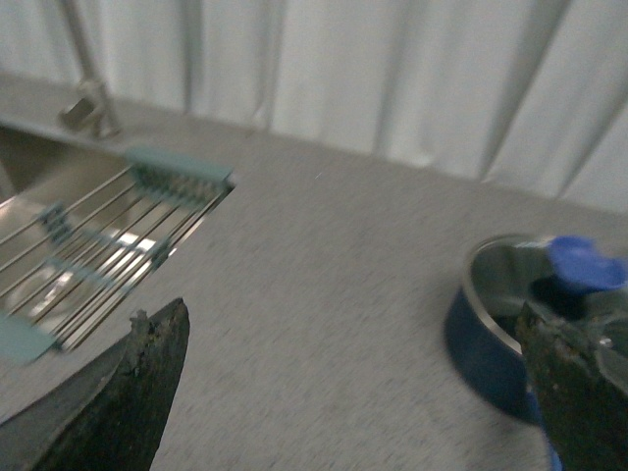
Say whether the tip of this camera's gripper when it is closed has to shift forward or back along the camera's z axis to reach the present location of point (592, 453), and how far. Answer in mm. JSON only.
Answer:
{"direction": "back", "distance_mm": 25}

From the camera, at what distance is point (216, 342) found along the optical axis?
379 millimetres

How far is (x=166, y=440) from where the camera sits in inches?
12.12

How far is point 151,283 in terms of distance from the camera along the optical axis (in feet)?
1.43

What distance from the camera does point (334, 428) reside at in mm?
323

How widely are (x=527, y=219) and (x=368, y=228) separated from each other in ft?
0.84

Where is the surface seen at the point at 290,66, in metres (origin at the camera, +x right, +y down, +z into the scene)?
(-0.038, -0.297, 0.660)

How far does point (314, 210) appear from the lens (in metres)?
0.56

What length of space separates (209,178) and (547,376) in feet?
1.92

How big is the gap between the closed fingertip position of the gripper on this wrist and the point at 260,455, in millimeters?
255

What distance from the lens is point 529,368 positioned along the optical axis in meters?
0.10

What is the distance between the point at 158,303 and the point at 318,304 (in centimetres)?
17.0

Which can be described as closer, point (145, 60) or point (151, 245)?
point (151, 245)

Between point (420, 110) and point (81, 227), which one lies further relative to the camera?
point (420, 110)

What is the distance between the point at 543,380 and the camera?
0.09 m

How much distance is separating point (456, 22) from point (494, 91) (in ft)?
0.37

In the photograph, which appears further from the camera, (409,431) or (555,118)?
(555,118)

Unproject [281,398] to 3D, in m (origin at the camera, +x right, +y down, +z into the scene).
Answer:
(-0.028, 0.137, 0.340)

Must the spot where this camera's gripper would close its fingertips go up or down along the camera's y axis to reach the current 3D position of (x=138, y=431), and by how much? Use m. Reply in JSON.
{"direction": "down", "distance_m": 0.019}

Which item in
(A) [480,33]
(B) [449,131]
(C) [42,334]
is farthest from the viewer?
(B) [449,131]

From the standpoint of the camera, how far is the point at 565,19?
1.605ft

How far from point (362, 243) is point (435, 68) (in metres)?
0.30

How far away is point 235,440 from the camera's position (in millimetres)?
311

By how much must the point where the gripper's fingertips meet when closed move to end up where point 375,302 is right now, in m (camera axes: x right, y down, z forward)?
(0.058, 0.049, 0.331)

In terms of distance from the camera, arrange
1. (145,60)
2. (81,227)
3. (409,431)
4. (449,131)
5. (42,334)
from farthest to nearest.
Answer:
(145,60), (449,131), (81,227), (42,334), (409,431)

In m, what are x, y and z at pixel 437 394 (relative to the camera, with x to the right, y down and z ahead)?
(0.112, 0.139, 0.353)

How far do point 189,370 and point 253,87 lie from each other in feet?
1.78
